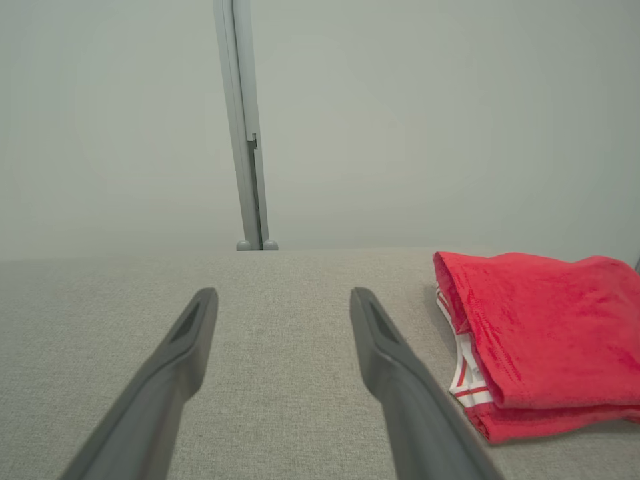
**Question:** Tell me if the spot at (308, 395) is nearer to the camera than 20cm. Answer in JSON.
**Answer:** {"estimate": false}

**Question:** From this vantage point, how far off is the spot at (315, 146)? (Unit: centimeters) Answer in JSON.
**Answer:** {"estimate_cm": 77.8}

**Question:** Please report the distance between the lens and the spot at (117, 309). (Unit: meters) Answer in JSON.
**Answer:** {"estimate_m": 0.364}

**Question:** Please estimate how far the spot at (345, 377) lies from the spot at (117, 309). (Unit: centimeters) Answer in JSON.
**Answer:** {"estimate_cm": 28.1}

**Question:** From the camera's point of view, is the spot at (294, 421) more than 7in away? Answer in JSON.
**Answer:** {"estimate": true}

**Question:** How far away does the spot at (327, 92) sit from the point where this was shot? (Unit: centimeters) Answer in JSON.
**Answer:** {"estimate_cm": 73.3}

